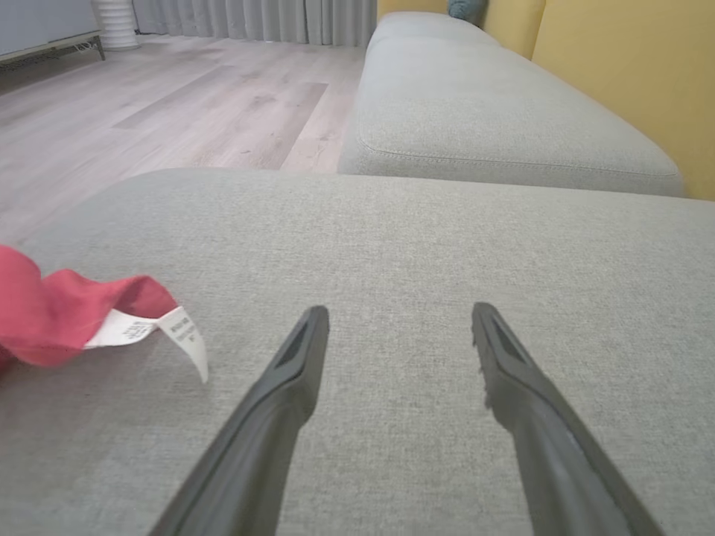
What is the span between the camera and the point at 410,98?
2.143 feet

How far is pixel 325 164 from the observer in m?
1.285

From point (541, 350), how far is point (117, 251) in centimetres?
28.2

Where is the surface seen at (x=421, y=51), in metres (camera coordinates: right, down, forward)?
(0.177, -0.600, 1.015)

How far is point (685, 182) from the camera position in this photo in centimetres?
56.3

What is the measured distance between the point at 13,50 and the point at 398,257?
2.563 m

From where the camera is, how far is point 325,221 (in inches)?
11.43

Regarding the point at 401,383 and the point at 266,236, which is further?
the point at 266,236

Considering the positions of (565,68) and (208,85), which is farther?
(208,85)

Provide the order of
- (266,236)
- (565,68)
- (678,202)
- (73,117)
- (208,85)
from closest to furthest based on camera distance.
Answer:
1. (266,236)
2. (678,202)
3. (565,68)
4. (73,117)
5. (208,85)

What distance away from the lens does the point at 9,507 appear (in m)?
0.141

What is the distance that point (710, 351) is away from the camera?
177 mm

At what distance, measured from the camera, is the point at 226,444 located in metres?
0.065

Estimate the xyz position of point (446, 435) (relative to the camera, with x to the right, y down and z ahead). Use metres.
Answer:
(0.038, 0.073, 0.152)

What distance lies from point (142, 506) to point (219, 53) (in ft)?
10.550

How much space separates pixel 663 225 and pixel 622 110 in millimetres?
643

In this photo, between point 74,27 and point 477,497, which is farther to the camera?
point 74,27

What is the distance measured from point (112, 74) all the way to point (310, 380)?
2.704 m

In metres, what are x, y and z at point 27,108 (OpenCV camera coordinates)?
(-1.416, -0.687, 1.677)

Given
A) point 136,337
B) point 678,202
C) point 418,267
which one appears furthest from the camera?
point 678,202

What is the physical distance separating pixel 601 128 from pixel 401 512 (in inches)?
26.99

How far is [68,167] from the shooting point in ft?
4.030

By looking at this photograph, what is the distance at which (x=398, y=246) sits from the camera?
0.851 feet
